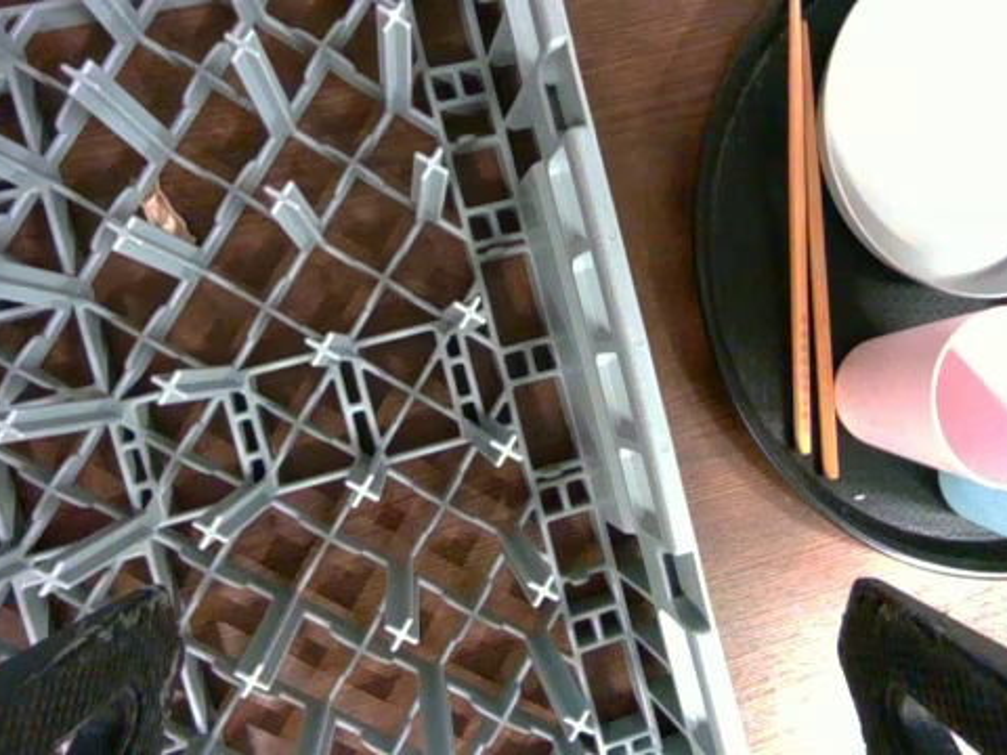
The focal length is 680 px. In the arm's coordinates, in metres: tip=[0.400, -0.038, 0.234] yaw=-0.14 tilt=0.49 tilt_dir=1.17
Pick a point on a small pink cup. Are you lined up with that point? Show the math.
Small pink cup: at (959, 389)
Spot straight below the gripper: (445, 455)
Offset right in the image ≈ 0.227 m
Offset up in the image ≈ 0.034 m
Image right, in the arm's axes = (cos(yaw), sin(yaw)) = (cos(-0.14), sin(-0.14)) = (0.990, -0.140)
Image up, in the arm's axes = (-sin(yaw), cos(yaw)) = (0.140, 0.990)
Move = offset right · image right + offset up · image up = 0.227 · (0.990, -0.140) + 0.034 · (0.140, 0.990) = (0.229, 0.002) m
Target = tip + move = (0.400, -0.038) + (0.229, 0.002) = (0.629, -0.036) m
Length of the move = √(0.229² + 0.002²) = 0.229 m
Lined up (within 0.02 m)? 0.229 ≥ 0.02, so no
